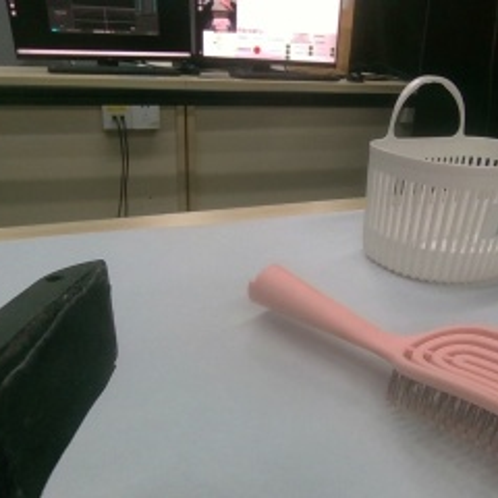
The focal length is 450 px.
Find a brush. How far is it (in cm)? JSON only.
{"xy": [467, 378], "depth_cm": 21.0}
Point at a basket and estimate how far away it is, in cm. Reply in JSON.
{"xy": [455, 185], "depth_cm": 32.9}
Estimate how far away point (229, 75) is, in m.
1.663
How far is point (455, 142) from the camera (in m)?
0.436
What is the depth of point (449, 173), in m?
0.325
